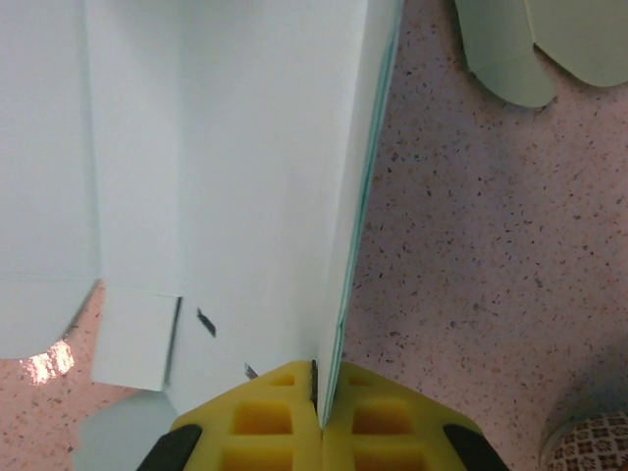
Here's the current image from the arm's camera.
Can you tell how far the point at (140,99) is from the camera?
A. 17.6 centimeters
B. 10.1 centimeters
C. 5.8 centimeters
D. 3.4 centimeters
A.
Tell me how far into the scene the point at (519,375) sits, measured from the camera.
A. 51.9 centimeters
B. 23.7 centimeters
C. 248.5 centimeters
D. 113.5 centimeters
B.
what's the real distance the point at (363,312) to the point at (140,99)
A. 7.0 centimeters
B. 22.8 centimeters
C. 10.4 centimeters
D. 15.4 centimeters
D.
